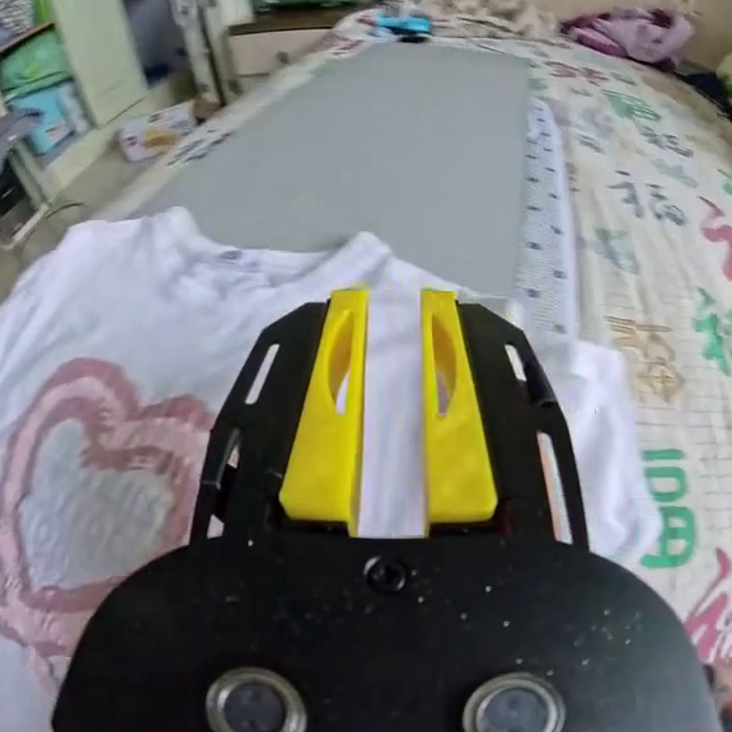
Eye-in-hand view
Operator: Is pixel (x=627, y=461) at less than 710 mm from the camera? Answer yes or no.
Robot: yes
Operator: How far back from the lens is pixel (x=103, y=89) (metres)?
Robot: 1.745 m
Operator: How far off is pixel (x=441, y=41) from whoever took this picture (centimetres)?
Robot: 104.4 cm
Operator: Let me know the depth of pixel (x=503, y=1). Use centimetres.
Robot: 107.1 cm
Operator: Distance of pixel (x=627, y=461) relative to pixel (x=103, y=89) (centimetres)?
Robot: 342.1 cm
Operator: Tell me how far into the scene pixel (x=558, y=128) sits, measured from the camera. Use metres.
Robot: 0.619 m
